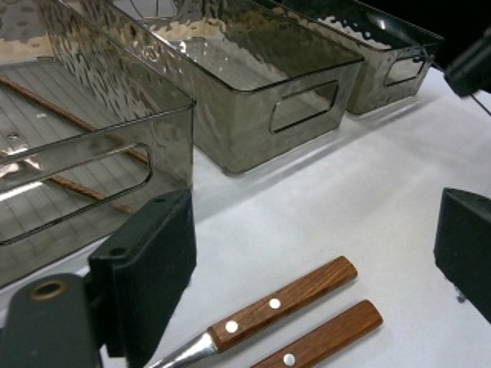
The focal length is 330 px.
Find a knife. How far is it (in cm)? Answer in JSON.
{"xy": [315, 284], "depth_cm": 19.7}
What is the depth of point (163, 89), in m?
0.216
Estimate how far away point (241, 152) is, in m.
0.253
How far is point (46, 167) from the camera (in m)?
0.150
